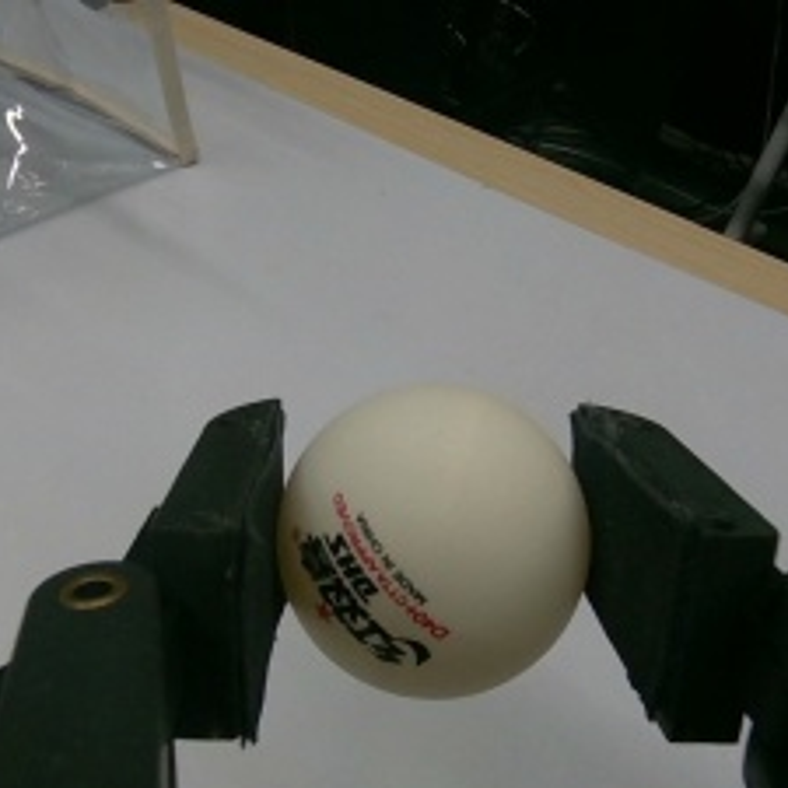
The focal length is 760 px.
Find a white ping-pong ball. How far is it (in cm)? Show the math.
Location: (432, 537)
Edge pixels: (294, 612), (573, 473)
Apparent size = sqrt((573 - 294)**2 + (612 - 473)**2) = 312 px
Actual size ~ 3.6 cm
Distance from the camera = focal length * actual size / apparent size = 760 * 3.6 / 312 = 8.8 cm
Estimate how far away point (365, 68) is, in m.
1.609
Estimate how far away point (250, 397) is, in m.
0.285
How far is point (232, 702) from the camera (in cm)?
7.5
